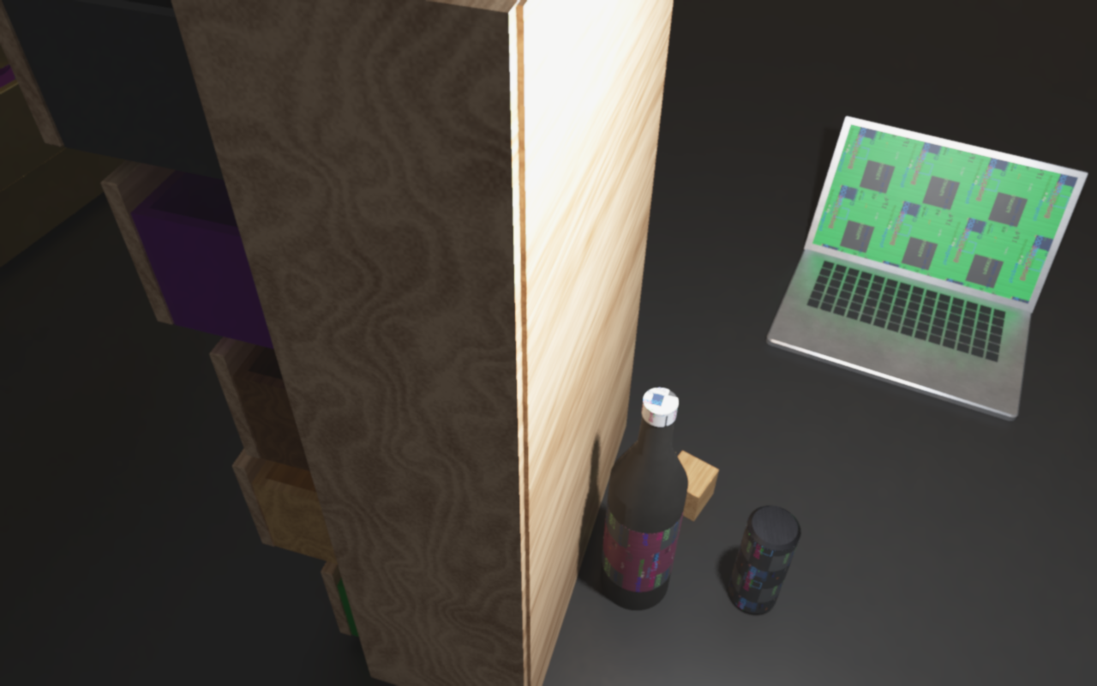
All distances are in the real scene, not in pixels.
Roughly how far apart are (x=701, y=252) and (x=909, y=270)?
0.31 meters

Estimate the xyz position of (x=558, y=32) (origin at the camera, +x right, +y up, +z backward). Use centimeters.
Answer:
(0.5, 15.0, -43.5)

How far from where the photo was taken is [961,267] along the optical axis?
4.329 feet

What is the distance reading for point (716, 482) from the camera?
43.10 inches

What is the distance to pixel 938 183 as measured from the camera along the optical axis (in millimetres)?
1310

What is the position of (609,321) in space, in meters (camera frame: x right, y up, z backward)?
(0.055, 0.019, -0.814)

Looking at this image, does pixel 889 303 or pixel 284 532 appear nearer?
pixel 284 532

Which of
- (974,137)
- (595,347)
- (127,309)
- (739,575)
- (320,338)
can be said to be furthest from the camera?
(974,137)

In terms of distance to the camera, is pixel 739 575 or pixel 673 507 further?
pixel 739 575

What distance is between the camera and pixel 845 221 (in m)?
1.37

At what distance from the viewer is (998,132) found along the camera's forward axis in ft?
5.43

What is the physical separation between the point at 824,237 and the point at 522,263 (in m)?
1.01

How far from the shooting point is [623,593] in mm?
955

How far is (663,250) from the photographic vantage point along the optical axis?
1406 millimetres

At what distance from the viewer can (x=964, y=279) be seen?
4.334ft

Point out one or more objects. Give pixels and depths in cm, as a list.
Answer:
- can (764, 558): 89.3 cm
- laptop (927, 264): 133.5 cm

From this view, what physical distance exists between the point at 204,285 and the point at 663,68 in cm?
43.4

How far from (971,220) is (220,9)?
1.17 metres
